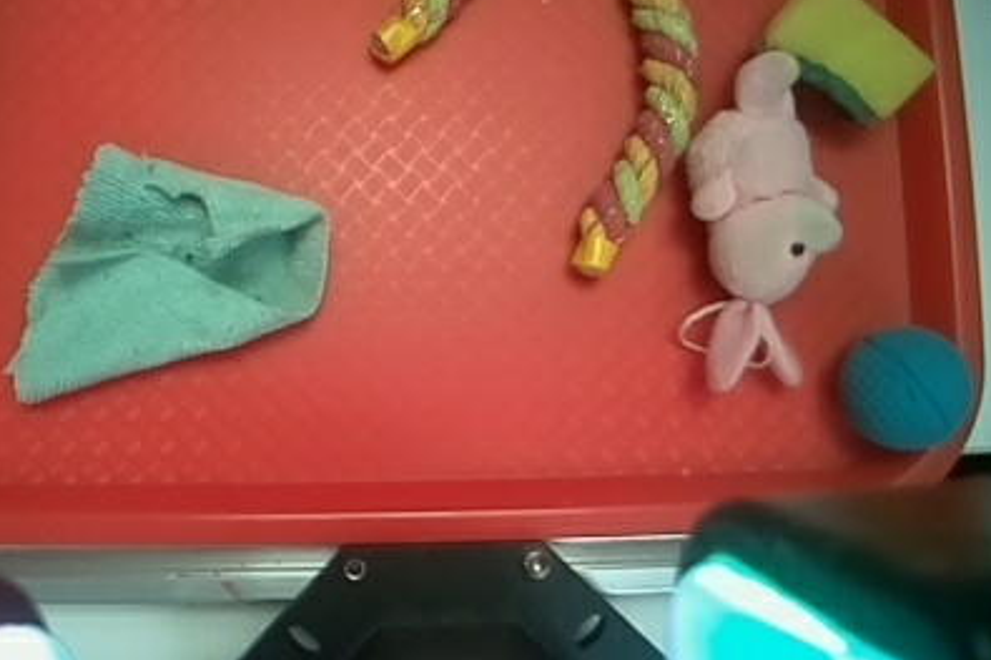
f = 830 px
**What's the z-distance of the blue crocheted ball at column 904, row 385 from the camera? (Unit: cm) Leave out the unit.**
27

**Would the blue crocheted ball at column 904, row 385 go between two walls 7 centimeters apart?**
yes

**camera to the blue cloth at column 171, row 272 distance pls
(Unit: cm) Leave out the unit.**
28

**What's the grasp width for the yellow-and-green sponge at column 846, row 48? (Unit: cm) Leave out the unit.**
3

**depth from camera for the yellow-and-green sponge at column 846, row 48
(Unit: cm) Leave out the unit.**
27

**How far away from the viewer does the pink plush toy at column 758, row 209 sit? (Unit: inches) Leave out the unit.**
11

